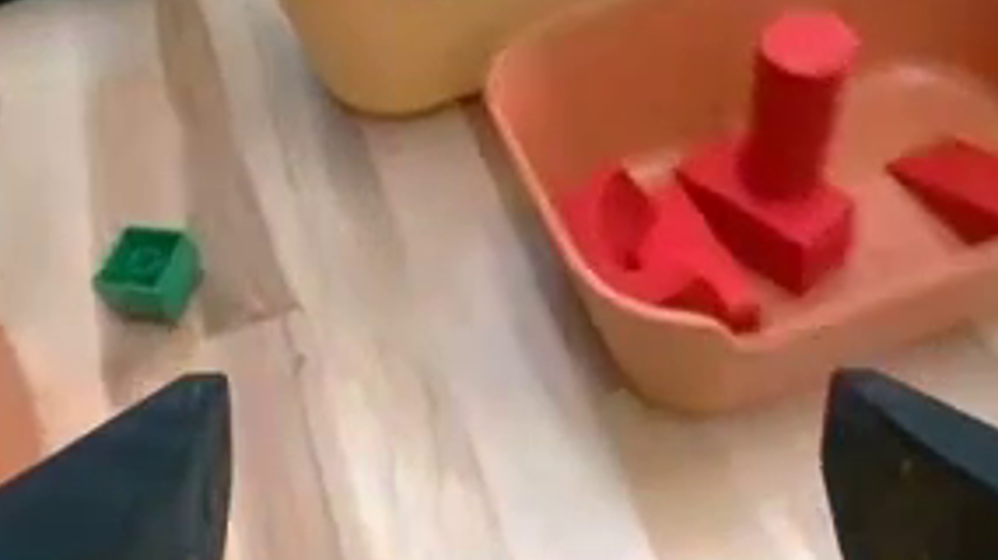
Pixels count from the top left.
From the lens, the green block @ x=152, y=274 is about four hundred fifty-eight millimetres away.
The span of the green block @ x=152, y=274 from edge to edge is forty-three millimetres.
